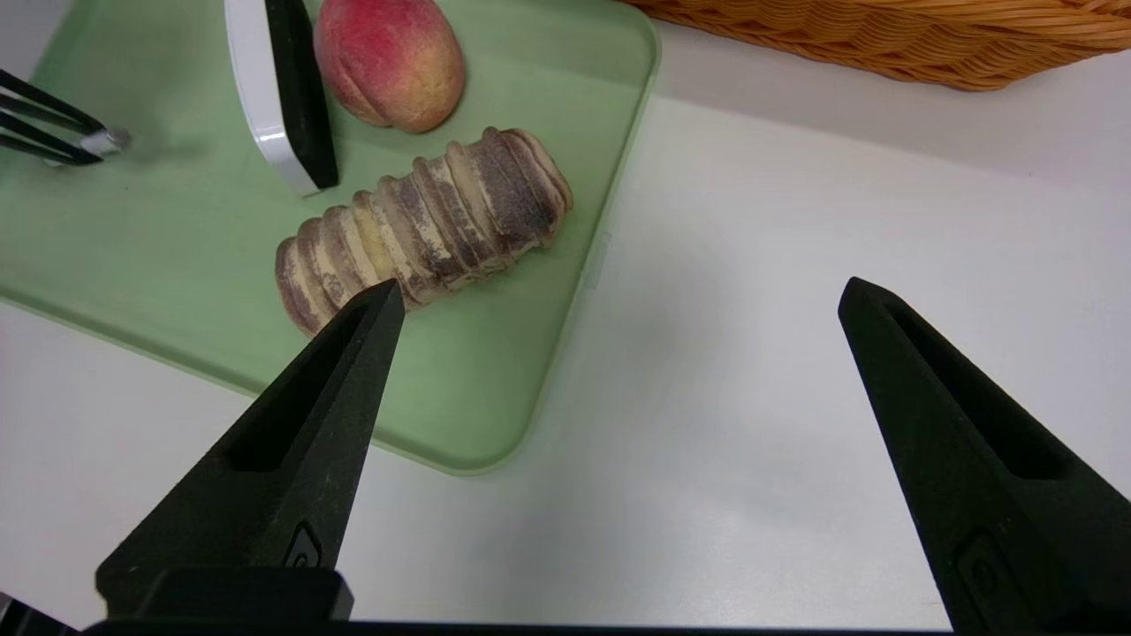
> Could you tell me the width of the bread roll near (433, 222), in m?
0.06 metres
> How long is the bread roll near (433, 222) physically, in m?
0.15 metres
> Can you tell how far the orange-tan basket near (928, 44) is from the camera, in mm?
259 millimetres
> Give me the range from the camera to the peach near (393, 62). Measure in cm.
27 centimetres
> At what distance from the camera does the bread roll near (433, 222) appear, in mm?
269 millimetres
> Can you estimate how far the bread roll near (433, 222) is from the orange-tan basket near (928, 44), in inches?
10 inches
